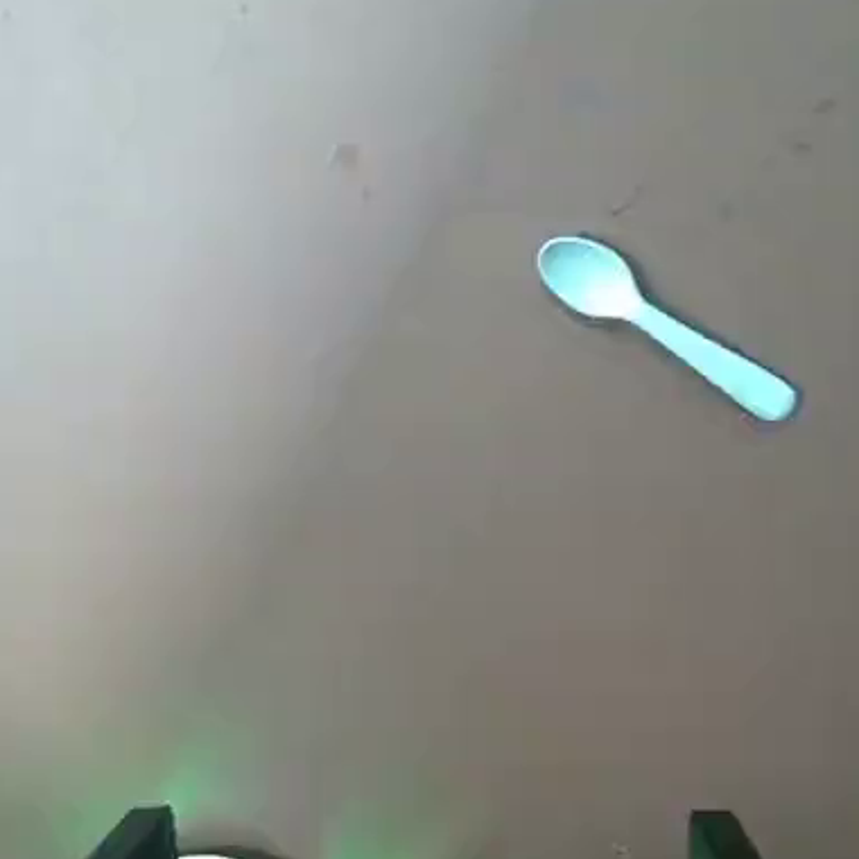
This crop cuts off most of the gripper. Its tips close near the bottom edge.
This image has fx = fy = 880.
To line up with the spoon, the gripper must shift right.
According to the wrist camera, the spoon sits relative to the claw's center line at 11.3cm up.
